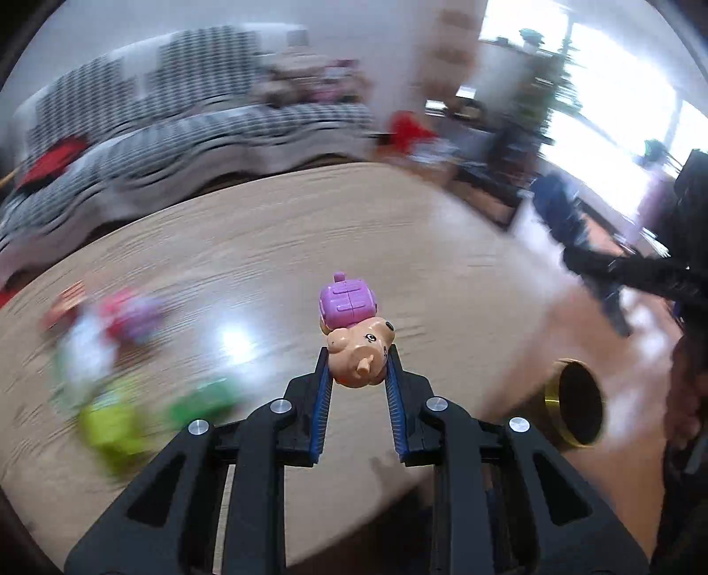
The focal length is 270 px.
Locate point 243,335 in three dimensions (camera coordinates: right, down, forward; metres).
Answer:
(-0.118, 0.051, 0.269)

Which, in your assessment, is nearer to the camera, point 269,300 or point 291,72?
point 269,300

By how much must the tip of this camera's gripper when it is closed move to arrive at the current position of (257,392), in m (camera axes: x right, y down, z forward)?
(-0.091, 0.064, 0.099)

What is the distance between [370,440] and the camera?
21.5cm

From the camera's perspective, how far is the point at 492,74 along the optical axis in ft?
5.74

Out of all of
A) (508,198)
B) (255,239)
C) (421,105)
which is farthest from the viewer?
(421,105)

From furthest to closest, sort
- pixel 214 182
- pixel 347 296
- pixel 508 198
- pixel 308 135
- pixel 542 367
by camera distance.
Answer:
1. pixel 508 198
2. pixel 308 135
3. pixel 214 182
4. pixel 542 367
5. pixel 347 296

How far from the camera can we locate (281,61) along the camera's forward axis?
0.78 meters

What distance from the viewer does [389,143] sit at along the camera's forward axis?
212.1cm

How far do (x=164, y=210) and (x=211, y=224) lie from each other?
0.13 meters

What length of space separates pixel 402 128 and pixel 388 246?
6.635 feet

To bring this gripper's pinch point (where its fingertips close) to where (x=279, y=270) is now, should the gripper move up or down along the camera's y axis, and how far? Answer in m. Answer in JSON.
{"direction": "up", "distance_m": 0.056}

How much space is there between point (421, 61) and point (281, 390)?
252.5 cm

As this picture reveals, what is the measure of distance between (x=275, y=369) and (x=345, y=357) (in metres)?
0.18

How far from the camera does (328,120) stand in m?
0.87

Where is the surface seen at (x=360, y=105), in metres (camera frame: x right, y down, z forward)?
(0.024, -0.762, 0.966)

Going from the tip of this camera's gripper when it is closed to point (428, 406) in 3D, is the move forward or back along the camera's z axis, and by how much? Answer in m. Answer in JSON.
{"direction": "back", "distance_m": 0.055}

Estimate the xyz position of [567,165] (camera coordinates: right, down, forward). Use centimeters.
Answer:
(240.4, -137.7, 214.7)

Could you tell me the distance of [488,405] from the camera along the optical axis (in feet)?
0.81

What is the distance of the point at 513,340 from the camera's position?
0.31 m

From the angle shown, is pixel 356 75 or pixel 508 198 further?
pixel 508 198

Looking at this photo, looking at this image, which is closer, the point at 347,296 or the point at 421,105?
the point at 347,296

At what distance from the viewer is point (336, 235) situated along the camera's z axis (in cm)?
40.5

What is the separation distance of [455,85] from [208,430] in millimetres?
2568

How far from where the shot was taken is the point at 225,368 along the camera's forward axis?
24.0 cm

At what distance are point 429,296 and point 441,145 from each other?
228.1 cm

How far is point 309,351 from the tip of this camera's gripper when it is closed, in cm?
14.9
